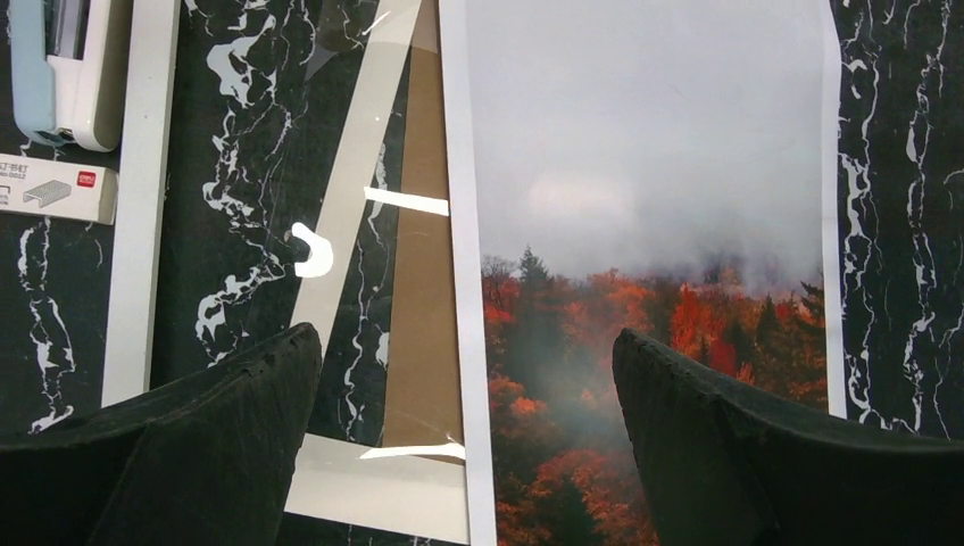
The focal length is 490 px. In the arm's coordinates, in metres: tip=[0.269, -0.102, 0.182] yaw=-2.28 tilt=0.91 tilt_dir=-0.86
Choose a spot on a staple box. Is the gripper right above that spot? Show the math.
Staple box: pixel (51, 188)
Spot straight below the gripper: (420, 309)
Offset right in the image ≈ -0.201 m
Offset up in the image ≈ 0.069 m
Image right, in the arm's axes = (cos(yaw), sin(yaw)) = (cos(-2.28), sin(-2.28)) = (-0.651, -0.759)
Image up, in the arm's axes = (-sin(yaw), cos(yaw)) = (0.759, -0.651)
Move = offset right × image right + offset up × image up = -0.201 × (-0.651, -0.759) + 0.069 × (0.759, -0.651) = (0.183, 0.108) m
Goal = tip + move = (0.269, -0.102) + (0.183, 0.108) = (0.452, 0.006) m
Distance to move = √(0.183² + 0.108²) = 0.212 m
Lined up (within 0.02 m)? 0.212 ≥ 0.02, so no
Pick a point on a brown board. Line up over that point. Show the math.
Brown board: pixel (423, 284)
Spot straight below the gripper: (420, 309)
Offset right in the image ≈ 0.002 m
Offset up in the image ≈ 0.016 m
Image right, in the arm's axes = (cos(yaw), sin(yaw)) = (cos(-2.28), sin(-2.28)) = (-0.651, -0.759)
Image up, in the arm's axes = (-sin(yaw), cos(yaw)) = (0.759, -0.651)
Move = offset right × image right + offset up × image up = 0.002 × (-0.651, -0.759) + 0.016 × (0.759, -0.651) = (0.011, -0.012) m
Goal = tip + move = (0.269, -0.102) + (0.011, -0.012) = (0.280, -0.114) m
Distance to move = √(0.011² + (-0.012)²) = 0.016 m
Lined up before moving (within 0.02 m)? 0.016 < 0.02, so yes
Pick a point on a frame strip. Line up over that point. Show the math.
Frame strip: pixel (142, 205)
Spot straight below the gripper: (420, 309)
Offset right in the image ≈ -0.157 m
Offset up in the image ≈ 0.060 m
Image right, in the arm's axes = (cos(yaw), sin(yaw)) = (cos(-2.28), sin(-2.28)) = (-0.651, -0.759)
Image up, in the arm's axes = (-sin(yaw), cos(yaw)) = (0.759, -0.651)
Move = offset right × image right + offset up × image up = -0.157 × (-0.651, -0.759) + 0.060 × (0.759, -0.651) = (0.148, 0.080) m
Goal = tip + move = (0.269, -0.102) + (0.148, 0.080) = (0.417, -0.022) m
Distance to move = √(0.148² + 0.080²) = 0.168 m
Lined up before moving (within 0.02 m)? 0.168 ≥ 0.02, so no
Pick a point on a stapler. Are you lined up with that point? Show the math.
Stapler: pixel (74, 68)
Spot straight below the gripper: (420, 309)
Offset right in the image ≈ -0.185 m
Offset up in the image ≈ 0.130 m
Image right, in the arm's axes = (cos(yaw), sin(yaw)) = (cos(-2.28), sin(-2.28)) = (-0.651, -0.759)
Image up, in the arm's axes = (-sin(yaw), cos(yaw)) = (0.759, -0.651)
Move = offset right × image right + offset up × image up = -0.185 × (-0.651, -0.759) + 0.130 × (0.759, -0.651) = (0.219, 0.056) m
Goal = tip + move = (0.269, -0.102) + (0.219, 0.056) = (0.488, -0.046) m
Distance to move = √(0.219² + 0.056²) = 0.226 m
Lined up (within 0.02 m)? 0.226 ≥ 0.02, so no
